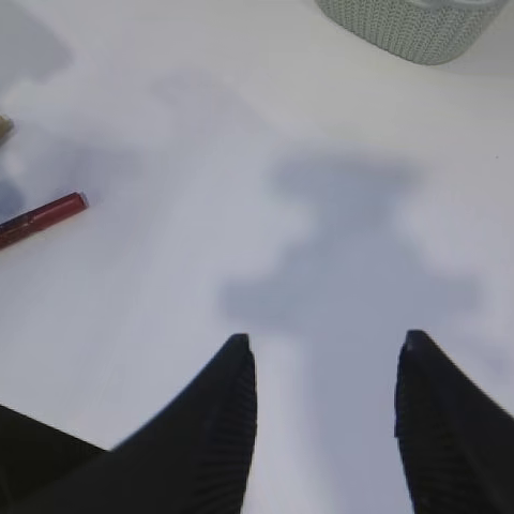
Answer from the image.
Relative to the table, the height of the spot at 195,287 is 0.0 cm.
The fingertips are 22.2 cm off the table.
